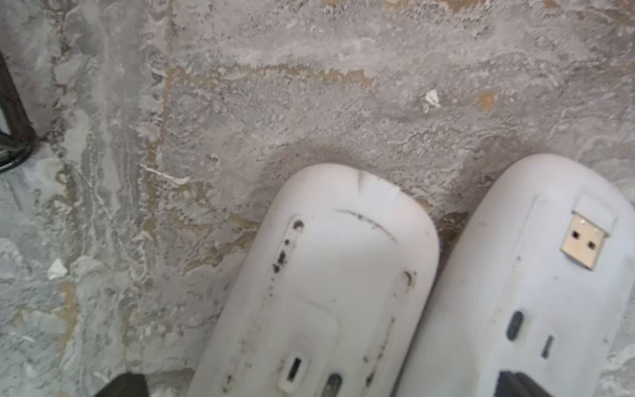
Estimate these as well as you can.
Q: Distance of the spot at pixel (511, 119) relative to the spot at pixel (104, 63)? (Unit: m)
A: About 0.154 m.
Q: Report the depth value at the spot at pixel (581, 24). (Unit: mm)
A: That's 150 mm.
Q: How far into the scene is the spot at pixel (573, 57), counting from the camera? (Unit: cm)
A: It's 14.9 cm away.
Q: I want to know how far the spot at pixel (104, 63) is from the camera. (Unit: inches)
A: About 5.4 in.
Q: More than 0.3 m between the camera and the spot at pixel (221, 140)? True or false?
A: false
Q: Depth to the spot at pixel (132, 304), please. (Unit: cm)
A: The camera is 13.4 cm from the spot at pixel (132, 304).
